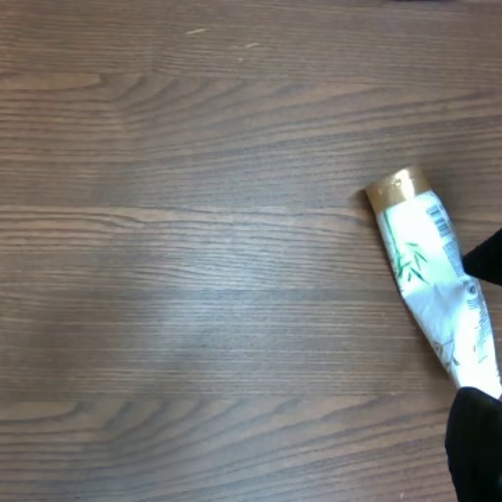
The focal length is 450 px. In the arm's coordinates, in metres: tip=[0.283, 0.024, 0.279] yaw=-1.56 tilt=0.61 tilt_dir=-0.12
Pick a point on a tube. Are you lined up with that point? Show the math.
Tube: pixel (442, 293)
Where the gripper would land if it went straight down: (167, 344)
Error right in the picture ≈ 0.221 m
Error up in the picture ≈ 0.043 m
Picture right, in the arm's axes = (cos(yaw), sin(yaw)) = (cos(-1.56), sin(-1.56)) = (0.011, -1.000)
Picture up, in the arm's axes = (-sin(yaw), cos(yaw)) = (1.000, 0.011)
Move = error right × picture right + error up × picture up = 0.221 × (0.011, -1.000) + 0.043 × (1.000, 0.011) = (0.045, -0.221) m
Goal = tip + move = (0.283, 0.024) + (0.045, -0.221) = (0.328, -0.197) m
Length of the move = √(0.045² + (-0.221)²) = 0.226 m
Lined up (within 0.02 m)? 0.226 ≥ 0.02, so no
